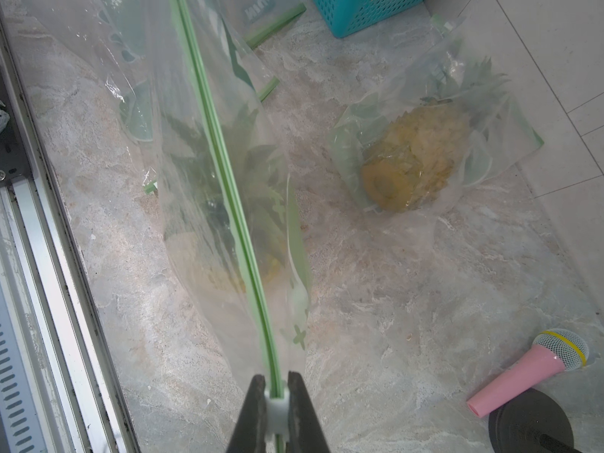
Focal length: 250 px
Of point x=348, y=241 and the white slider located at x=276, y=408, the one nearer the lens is the white slider located at x=276, y=408.
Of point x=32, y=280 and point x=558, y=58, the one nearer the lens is point x=32, y=280.
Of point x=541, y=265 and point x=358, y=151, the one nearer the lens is point x=358, y=151.
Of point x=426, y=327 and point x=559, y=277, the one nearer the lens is point x=426, y=327.
